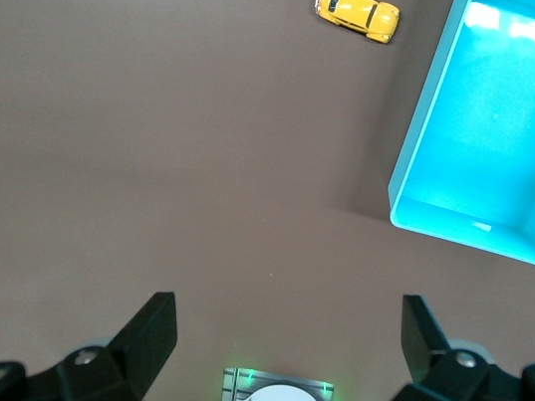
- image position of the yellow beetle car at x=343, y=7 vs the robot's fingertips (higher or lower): higher
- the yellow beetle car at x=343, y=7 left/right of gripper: right
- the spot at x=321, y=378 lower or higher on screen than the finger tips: lower
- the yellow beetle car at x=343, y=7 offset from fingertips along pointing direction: 35.9 cm
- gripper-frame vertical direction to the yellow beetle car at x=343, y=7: up
